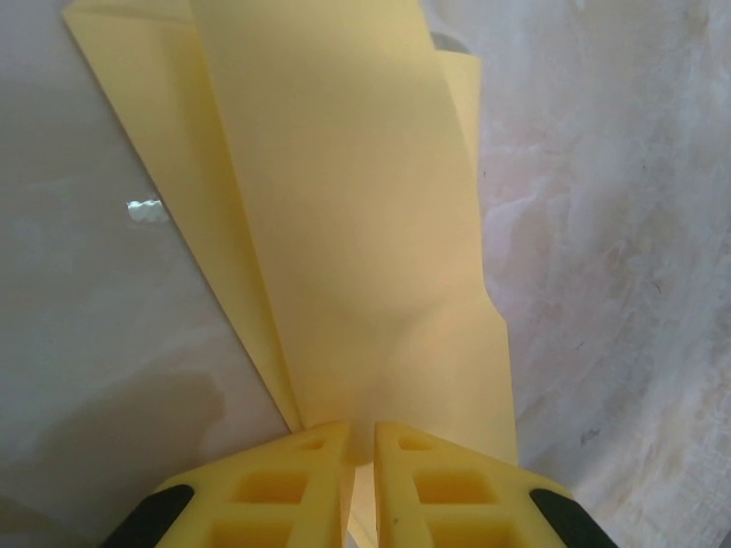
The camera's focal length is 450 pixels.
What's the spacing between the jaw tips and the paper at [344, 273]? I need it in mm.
The paper at [344, 273] is located 38 mm from the end effector's fingertips.
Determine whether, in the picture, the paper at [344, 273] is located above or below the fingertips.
In the picture, the paper at [344, 273] is above the fingertips.
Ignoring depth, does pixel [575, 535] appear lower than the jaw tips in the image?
Yes.
